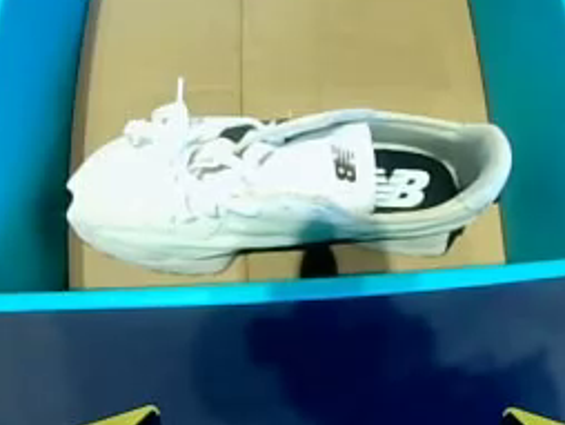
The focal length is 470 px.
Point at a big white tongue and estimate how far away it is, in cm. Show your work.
Location: (330, 165)
Endpoints: (261, 167), (374, 167)
Span in pixels = 374 - 261 = 113 px
Real span: about 6.3 cm
Depth = focal length * real span / span in pixels = 470 * 6.3 / 113 = 26.2 cm
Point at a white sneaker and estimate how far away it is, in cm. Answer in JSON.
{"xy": [181, 194], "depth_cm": 26.0}
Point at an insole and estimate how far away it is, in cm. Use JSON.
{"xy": [414, 179], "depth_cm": 32.3}
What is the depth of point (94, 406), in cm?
32.4
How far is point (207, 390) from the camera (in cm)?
33.8
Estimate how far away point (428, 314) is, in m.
0.364
